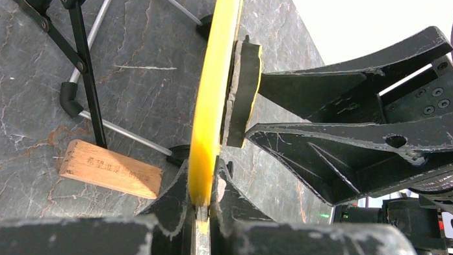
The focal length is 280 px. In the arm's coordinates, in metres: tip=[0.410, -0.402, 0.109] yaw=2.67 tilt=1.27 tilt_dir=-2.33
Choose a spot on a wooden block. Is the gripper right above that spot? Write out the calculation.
Wooden block: pixel (93, 165)
Spot straight below the gripper: (126, 177)
Gap right in the picture ≈ -0.026 m
Gap up in the picture ≈ 0.006 m
Picture right, in the arm's axes = (cos(yaw), sin(yaw)) = (cos(2.67), sin(2.67)) = (-0.891, 0.454)
Picture up, in the arm's axes = (-sin(yaw), cos(yaw)) = (-0.454, -0.891)
Move = gap right × picture right + gap up × picture up = -0.026 × (-0.891, 0.454) + 0.006 × (-0.454, -0.891) = (0.020, -0.017) m
Goal = tip + move = (0.410, -0.402) + (0.020, -0.017) = (0.430, -0.419) m
Distance to move = √(0.020² + (-0.017)²) = 0.026 m
Lined up (within 0.02 m)? 0.026 ≥ 0.02, so no
